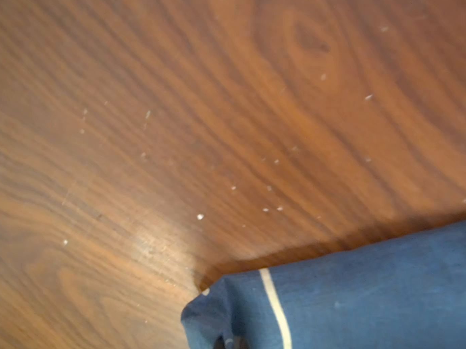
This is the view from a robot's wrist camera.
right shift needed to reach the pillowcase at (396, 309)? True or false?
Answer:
True
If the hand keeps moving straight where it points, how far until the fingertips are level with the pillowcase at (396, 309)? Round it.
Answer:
0.03 m
